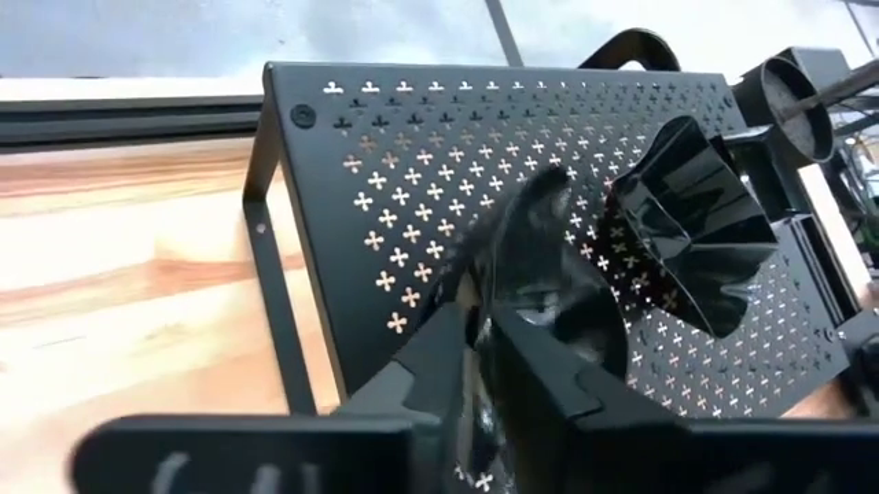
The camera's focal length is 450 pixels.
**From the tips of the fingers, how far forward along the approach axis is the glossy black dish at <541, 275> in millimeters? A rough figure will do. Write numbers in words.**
fifty-two millimetres

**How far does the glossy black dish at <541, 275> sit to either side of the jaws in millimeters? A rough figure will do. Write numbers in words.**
right by twenty-six millimetres

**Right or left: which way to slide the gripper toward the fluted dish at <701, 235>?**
right

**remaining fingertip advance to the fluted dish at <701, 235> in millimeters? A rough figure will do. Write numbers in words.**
one hundred twenty-six millimetres

